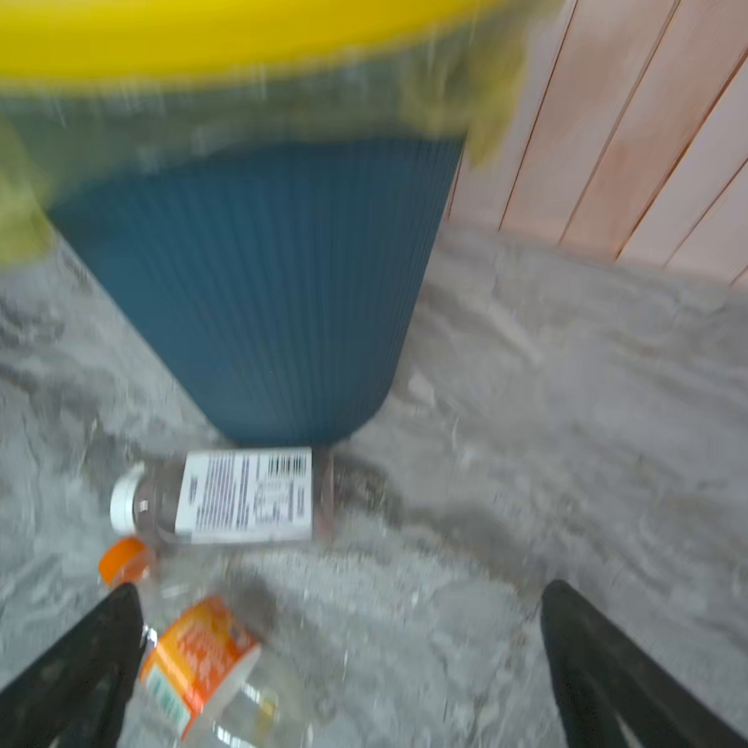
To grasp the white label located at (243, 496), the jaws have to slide left.
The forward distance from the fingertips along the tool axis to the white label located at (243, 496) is 0.16 m.
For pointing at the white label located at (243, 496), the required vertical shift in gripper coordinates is down.
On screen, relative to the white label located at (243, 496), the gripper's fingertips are lower.
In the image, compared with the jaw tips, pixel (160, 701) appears lower.
